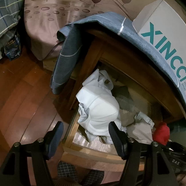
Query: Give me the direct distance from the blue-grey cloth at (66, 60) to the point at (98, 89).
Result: approx. 9.4 cm
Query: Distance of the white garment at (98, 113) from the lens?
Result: approx. 18.8 cm
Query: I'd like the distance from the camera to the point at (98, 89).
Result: approx. 19.6 cm
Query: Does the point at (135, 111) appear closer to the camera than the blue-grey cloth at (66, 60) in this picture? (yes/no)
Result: no
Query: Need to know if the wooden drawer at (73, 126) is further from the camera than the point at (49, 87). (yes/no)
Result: no
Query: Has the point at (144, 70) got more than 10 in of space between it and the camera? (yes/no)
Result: no
